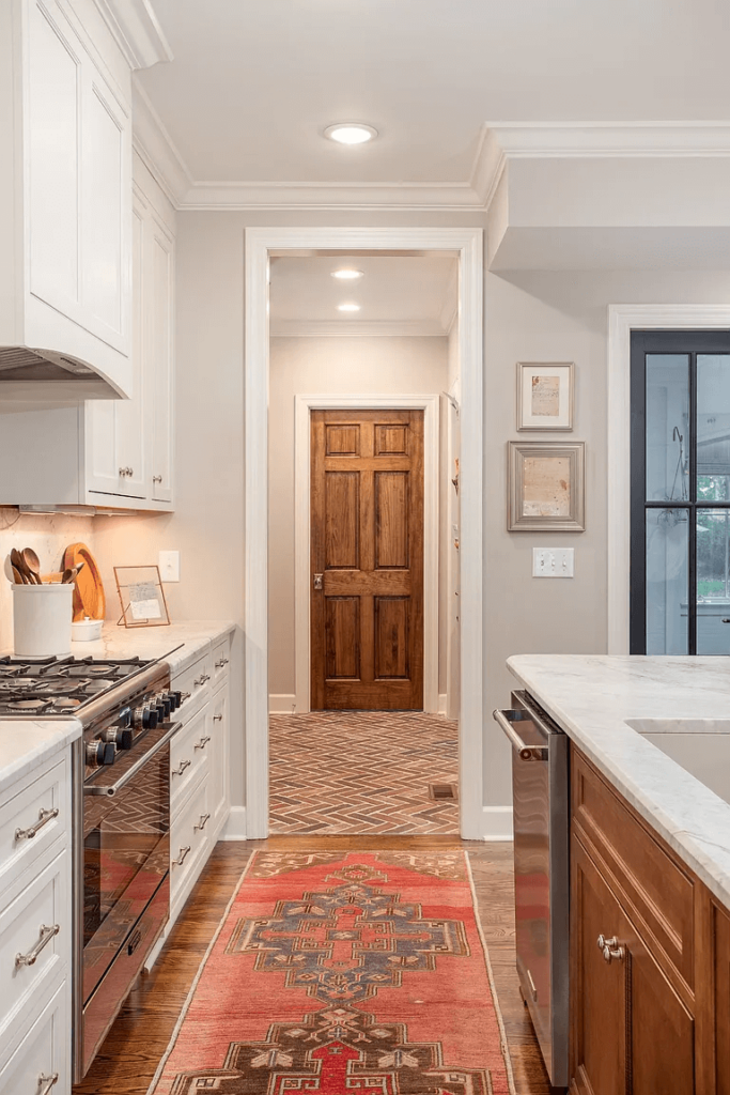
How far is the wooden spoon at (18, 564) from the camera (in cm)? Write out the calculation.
Edges: (15, 549), (22, 584)
Actual size across the line of sight ≈ 11.0 cm
Apparent size = sqrt((22 - 15)^2 + (584 - 549)^2) = 36 px
Focal length ≈ 890 px
Distance from the camera = focal length * actual size / apparent size = 890 * 11.0 / 36 = 271.9 cm
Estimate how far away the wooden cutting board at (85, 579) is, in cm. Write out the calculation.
Edges: (74, 543), (91, 619)
Actual size across the line of sight ≈ 29.9 cm
Apparent size = sqrt((91 - 74)^2 + (619 - 543)^2) = 78 px
Distance from the camera = focal length * actual size / apparent size = 890 * 29.9 / 78 = 341.2 cm
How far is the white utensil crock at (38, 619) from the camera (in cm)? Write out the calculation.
Edges: (44, 583), (44, 656)
Actual size across the line of sight ≈ 21.4 cm
Apparent size = 656 - 583 = 73 px
Distance from the camera = focal length * actual size / apparent size = 890 * 21.4 / 73 = 260.9 cm
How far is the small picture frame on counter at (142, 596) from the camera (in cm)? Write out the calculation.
Edges: (142, 565), (142, 626)
Actual size across the line of sight ≈ 24.9 cm
Apparent size = 626 - 565 = 61 px
Distance from the camera = focal length * actual size / apparent size = 890 * 24.9 / 61 = 363.3 cm
